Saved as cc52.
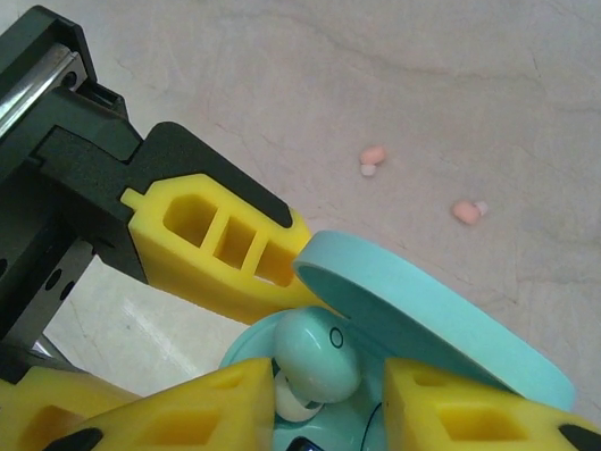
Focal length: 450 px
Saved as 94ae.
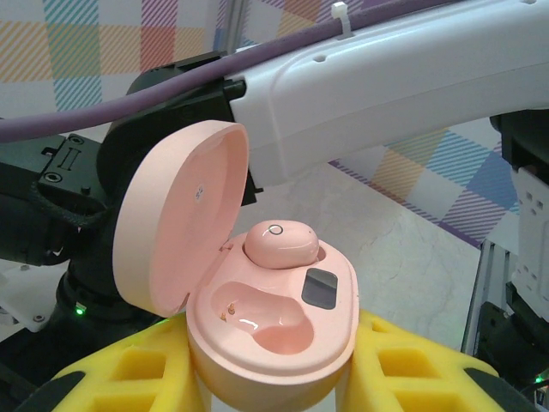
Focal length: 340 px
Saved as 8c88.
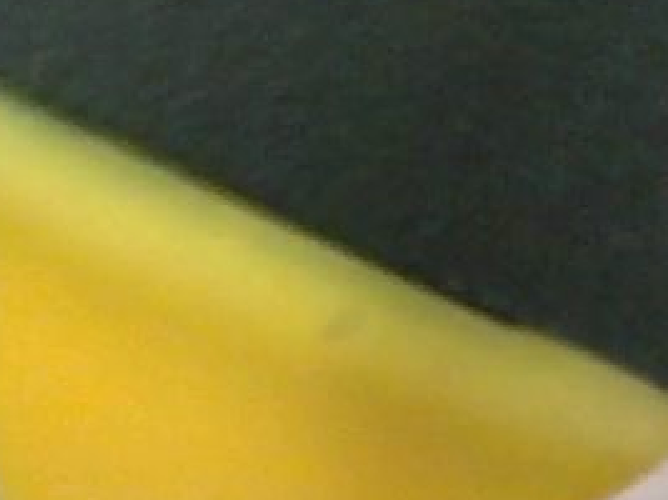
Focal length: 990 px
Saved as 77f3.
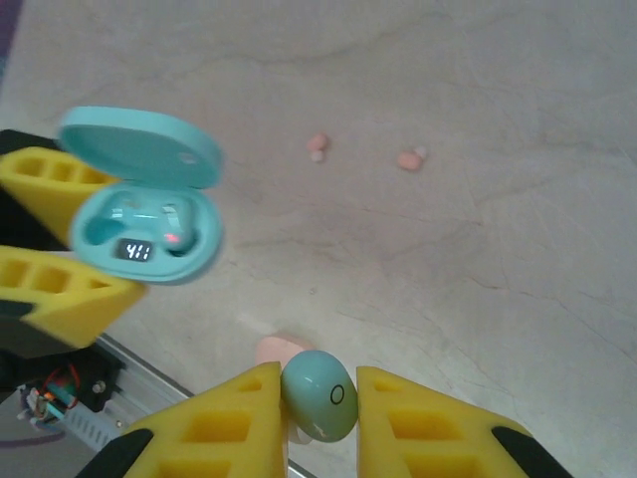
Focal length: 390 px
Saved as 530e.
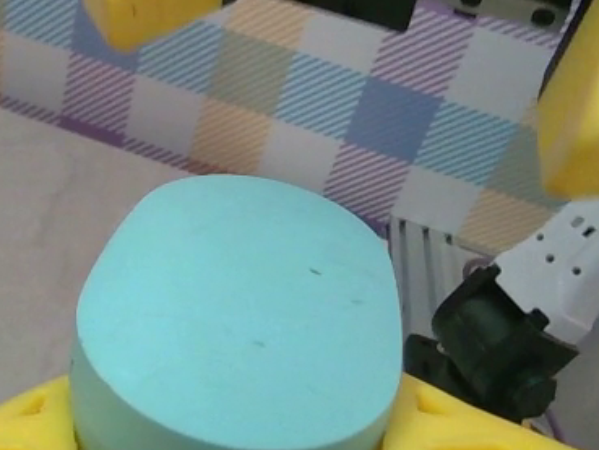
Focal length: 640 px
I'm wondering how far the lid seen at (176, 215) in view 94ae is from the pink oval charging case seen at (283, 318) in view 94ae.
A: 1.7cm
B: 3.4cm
B: 3.4cm
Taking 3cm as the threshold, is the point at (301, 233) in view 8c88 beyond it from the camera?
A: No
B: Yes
B: Yes
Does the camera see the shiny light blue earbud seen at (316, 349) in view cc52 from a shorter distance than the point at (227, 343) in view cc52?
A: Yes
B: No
A: Yes
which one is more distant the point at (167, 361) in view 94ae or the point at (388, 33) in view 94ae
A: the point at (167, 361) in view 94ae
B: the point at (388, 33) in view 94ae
B: the point at (388, 33) in view 94ae
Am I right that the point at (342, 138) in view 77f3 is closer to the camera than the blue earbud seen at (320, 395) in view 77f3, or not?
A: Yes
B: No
B: No
